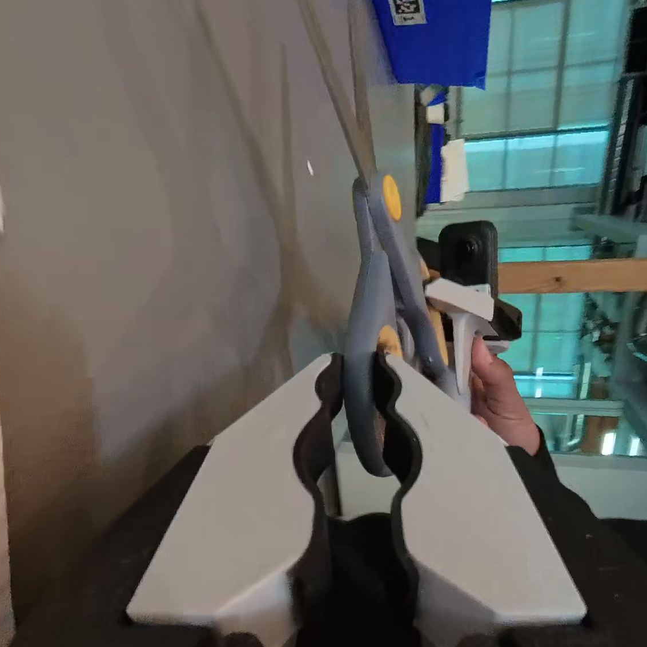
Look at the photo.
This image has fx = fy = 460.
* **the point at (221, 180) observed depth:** 19.0 centimetres
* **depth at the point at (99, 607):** 6.2 centimetres
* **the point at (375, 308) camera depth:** 15.0 centimetres
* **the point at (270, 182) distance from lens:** 23.4 centimetres
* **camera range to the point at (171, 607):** 6.1 centimetres
